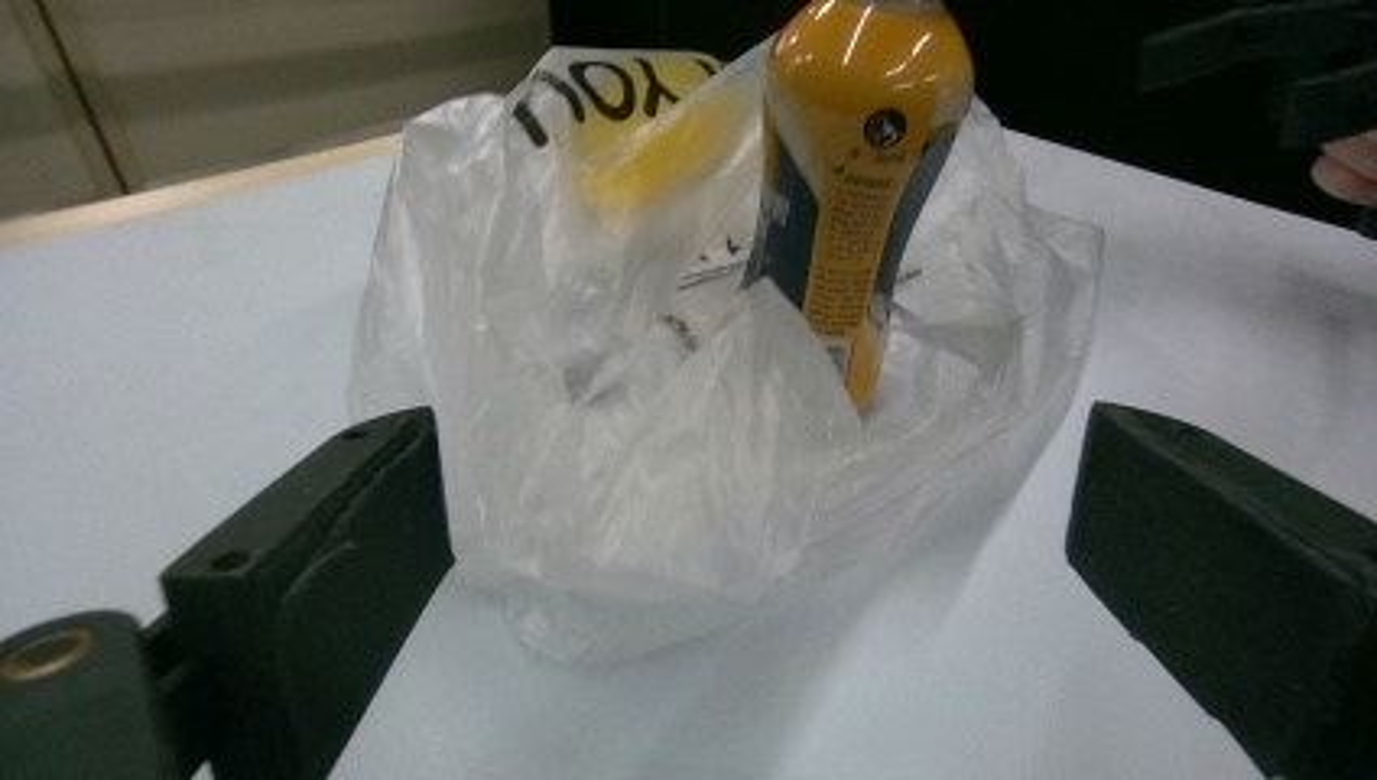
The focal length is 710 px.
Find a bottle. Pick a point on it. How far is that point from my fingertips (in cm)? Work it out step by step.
Where the fingertips would meet: at (748, 437), depth ~ 11.4 cm
Bottle: at (852, 180), depth ~ 20.1 cm
Ahead = object depth - fingertip depth = 20.1 - 11.4 = 8.7 cm
Right of the fingertips ~ 3.7 cm
Down from the fingertips ~ -6.7 cm
Total distance = sqrt(ahead**2 + right**2 + down**2) = sqrt(8.7**2 + 3.7**2 + (-6.7)**2) = 11.6 cm
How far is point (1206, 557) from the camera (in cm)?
7.4
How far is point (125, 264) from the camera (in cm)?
30.4
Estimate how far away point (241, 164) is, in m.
1.42
